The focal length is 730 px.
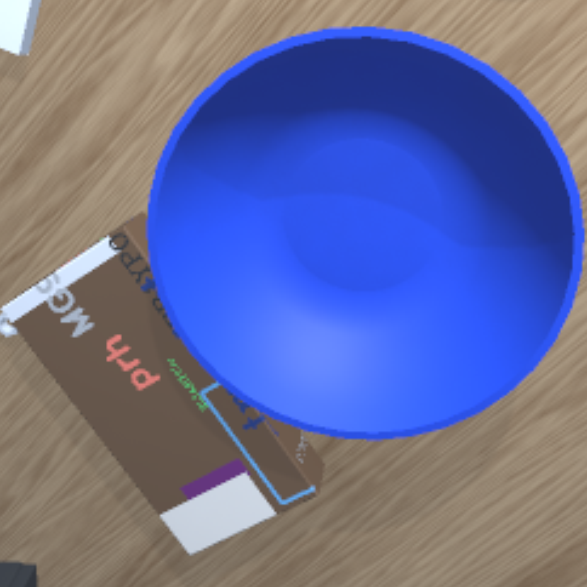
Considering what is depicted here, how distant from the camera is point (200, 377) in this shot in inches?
11.53

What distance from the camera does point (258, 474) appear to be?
1.004 feet

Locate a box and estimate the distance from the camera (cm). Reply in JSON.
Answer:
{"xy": [161, 396], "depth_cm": 29.9}

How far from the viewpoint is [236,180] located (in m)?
0.27

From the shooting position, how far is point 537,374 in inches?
11.61

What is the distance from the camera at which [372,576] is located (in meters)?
0.34

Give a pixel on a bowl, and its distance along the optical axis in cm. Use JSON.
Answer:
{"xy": [365, 234], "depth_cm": 27.9}

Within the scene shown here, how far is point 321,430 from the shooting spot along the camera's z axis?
27.0 cm

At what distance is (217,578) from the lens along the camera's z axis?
359 millimetres

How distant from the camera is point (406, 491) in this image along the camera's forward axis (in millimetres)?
325
